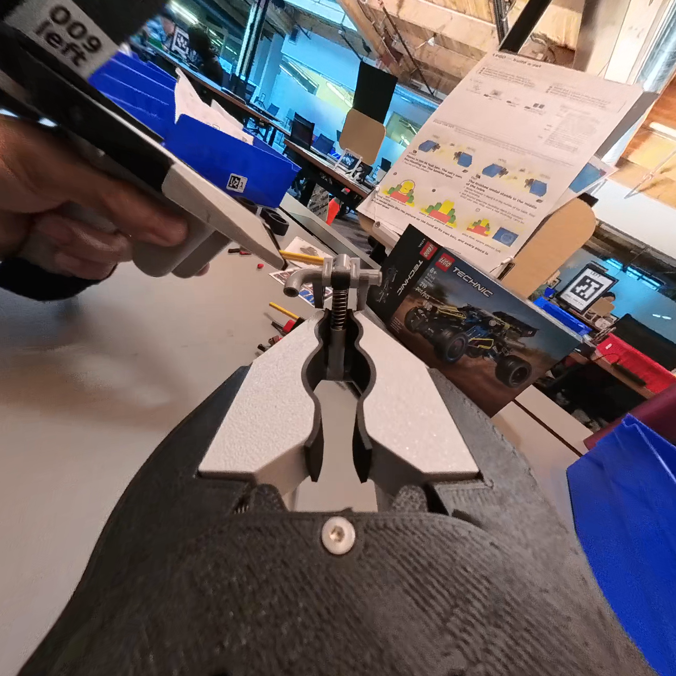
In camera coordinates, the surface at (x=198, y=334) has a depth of 24 cm.
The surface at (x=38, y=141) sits 12 cm from the camera.
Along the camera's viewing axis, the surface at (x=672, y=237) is 483 cm out.
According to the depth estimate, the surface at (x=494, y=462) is 7 cm from the camera.
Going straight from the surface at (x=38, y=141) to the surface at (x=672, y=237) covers 767 cm.
